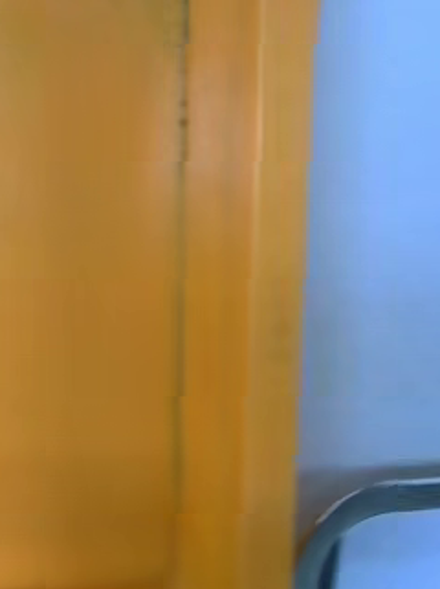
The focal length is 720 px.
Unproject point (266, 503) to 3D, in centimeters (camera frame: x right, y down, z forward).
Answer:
(1.4, 6.1, 20.9)

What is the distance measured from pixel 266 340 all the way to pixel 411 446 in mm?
121

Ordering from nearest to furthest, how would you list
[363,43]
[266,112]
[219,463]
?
[266,112] < [219,463] < [363,43]

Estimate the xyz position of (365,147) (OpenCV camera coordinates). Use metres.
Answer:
(0.052, -0.053, 0.281)

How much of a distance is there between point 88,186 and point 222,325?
72mm

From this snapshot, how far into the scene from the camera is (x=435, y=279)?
0.292 meters

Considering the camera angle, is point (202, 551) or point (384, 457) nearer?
point (202, 551)

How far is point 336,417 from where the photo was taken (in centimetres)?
28.7

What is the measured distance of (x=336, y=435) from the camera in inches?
11.31

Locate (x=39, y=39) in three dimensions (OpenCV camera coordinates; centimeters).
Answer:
(-6.1, -8.5, 24.5)

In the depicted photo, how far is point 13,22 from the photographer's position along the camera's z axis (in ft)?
0.797

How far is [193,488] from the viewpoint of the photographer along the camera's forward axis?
255mm

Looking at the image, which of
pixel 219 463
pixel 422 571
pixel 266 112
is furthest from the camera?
pixel 422 571

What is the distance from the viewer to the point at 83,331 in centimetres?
25.6

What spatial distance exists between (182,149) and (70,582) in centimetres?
16.6

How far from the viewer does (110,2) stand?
0.251m

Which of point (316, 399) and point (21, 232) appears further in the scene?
point (316, 399)

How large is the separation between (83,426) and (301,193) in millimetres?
117

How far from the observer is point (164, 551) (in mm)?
270

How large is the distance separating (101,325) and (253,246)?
79mm

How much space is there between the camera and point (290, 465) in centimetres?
20.9

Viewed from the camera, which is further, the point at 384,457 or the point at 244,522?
the point at 384,457

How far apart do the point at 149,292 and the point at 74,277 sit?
28 mm
